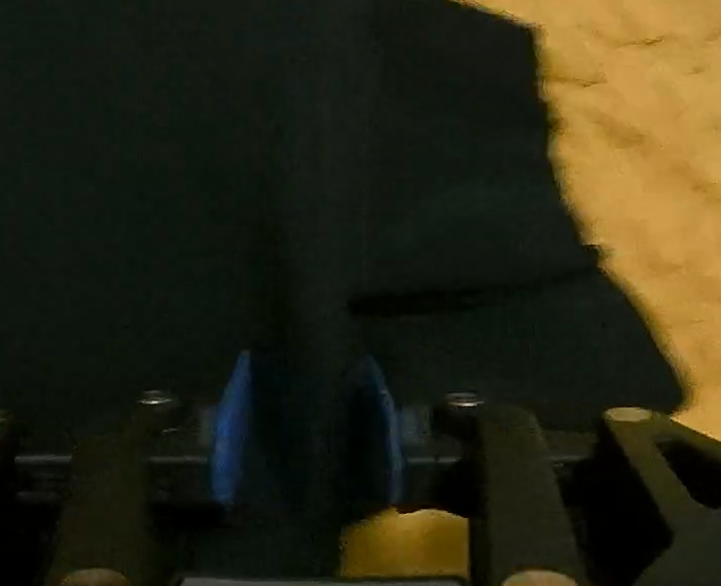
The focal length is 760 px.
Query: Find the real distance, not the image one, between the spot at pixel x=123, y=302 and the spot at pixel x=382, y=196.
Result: Approx. 2.9 in.
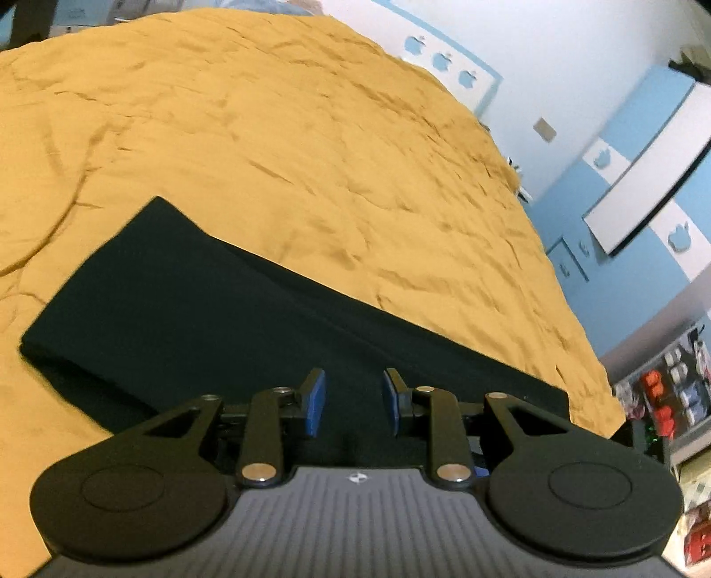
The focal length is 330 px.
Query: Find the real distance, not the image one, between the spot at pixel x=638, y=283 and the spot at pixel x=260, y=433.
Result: Approx. 68.7 in.
